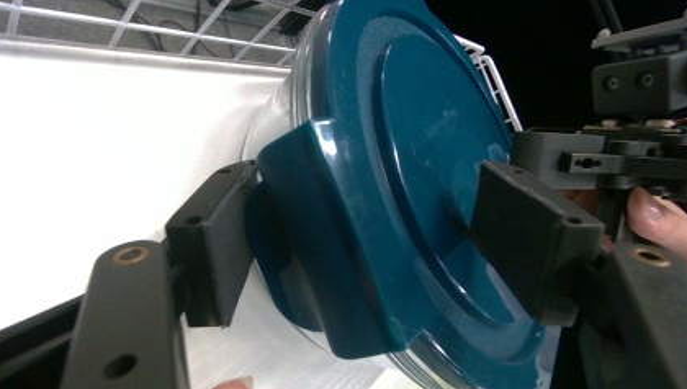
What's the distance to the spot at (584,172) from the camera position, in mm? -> 145 millimeters
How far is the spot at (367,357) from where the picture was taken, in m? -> 0.07 meters
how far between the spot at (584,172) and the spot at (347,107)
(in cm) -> 12 centimeters
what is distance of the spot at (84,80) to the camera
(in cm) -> 11 centimeters
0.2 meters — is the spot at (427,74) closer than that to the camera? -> yes
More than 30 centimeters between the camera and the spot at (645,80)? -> no
